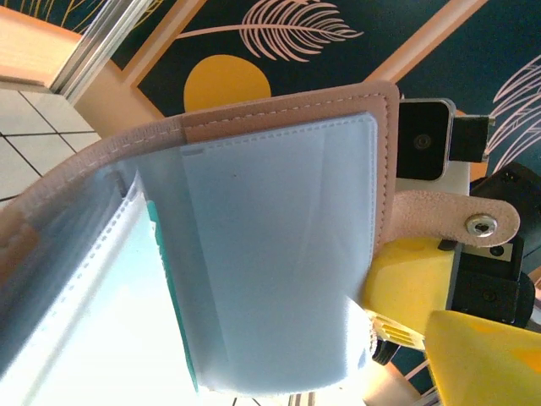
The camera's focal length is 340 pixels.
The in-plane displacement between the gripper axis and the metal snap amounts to 78 mm to the right and 10 mm up.
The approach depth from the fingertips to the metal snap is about 39 mm.
